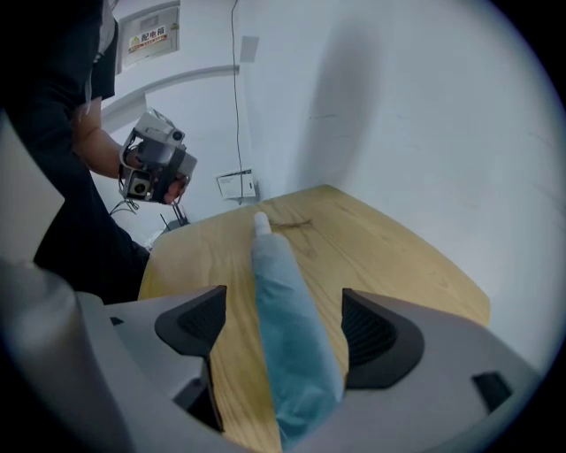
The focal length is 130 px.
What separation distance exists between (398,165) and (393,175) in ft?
0.089

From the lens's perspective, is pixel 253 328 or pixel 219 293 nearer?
pixel 219 293

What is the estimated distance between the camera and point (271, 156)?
0.837 m

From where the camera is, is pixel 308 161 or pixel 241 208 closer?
pixel 241 208

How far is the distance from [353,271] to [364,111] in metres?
0.385

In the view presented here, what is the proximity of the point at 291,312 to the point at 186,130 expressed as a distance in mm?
1128

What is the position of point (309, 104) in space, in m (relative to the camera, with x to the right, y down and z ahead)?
(0.095, -0.451, 0.399)

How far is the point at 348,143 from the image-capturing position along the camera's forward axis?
1.140ft

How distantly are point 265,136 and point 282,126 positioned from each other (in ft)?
0.809

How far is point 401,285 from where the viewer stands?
0.169 m

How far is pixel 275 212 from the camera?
0.364 meters

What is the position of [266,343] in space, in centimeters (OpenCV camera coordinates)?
(-1.8, 12.3, 11.1)

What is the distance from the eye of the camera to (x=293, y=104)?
1.536ft

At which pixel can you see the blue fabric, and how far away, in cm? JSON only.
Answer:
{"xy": [288, 327], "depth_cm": 11.3}

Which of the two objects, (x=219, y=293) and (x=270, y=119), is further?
(x=270, y=119)

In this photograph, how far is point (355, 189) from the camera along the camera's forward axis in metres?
0.396

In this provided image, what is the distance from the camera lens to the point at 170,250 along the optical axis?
26.5 cm

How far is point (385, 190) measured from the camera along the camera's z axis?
302 mm
